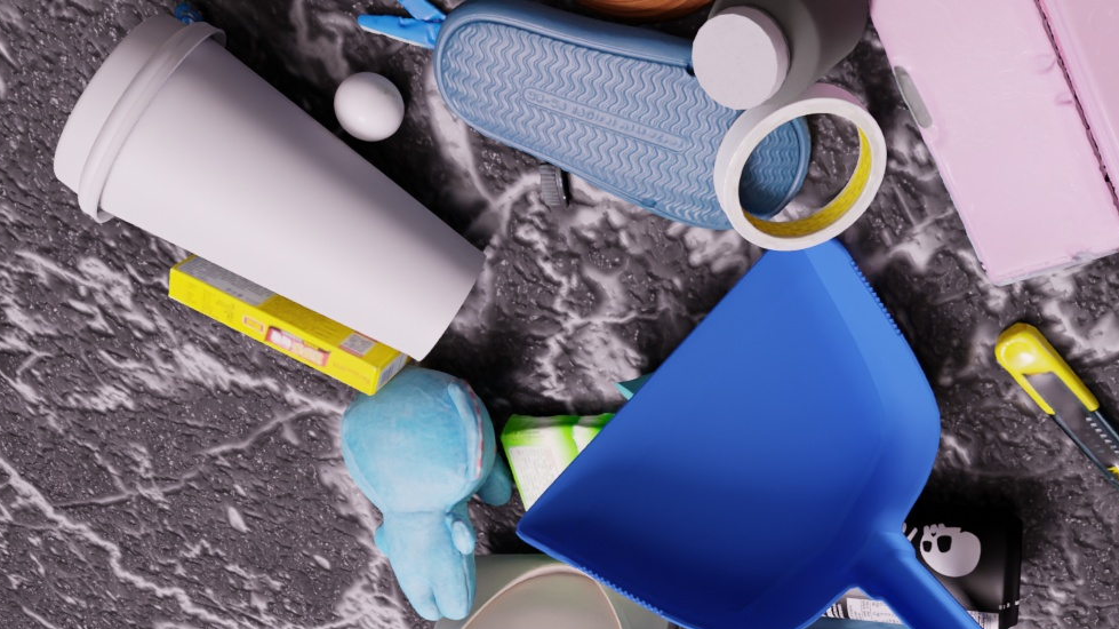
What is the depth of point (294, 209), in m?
0.571
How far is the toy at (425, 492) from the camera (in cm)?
74.2
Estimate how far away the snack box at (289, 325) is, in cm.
71.0
